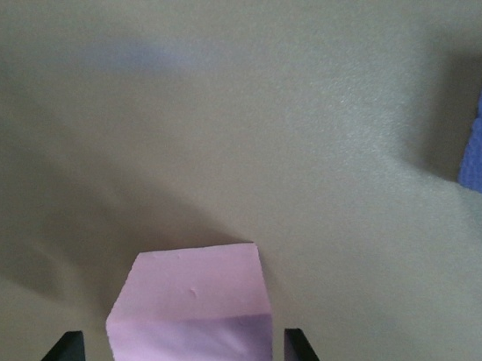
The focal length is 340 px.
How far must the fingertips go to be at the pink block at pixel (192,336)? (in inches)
1.5 inches
